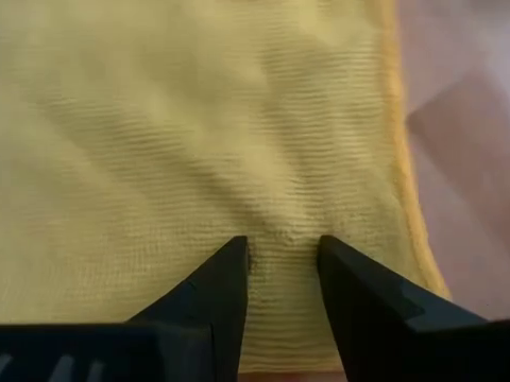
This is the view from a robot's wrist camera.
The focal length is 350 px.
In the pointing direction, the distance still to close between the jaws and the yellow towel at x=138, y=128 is 2 centimetres.
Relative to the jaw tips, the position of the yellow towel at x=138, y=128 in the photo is higher.
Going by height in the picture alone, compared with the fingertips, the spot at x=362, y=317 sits lower.
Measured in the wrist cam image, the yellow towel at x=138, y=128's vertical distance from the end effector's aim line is 4 centimetres up.
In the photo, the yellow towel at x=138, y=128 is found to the left of the gripper.
